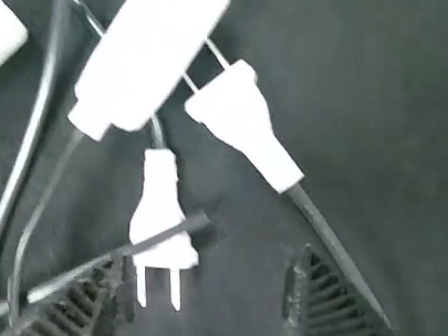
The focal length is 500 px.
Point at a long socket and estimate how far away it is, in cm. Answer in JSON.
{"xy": [148, 40], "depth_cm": 14.1}
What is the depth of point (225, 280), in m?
0.184
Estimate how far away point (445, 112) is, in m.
0.169
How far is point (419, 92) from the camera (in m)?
0.167
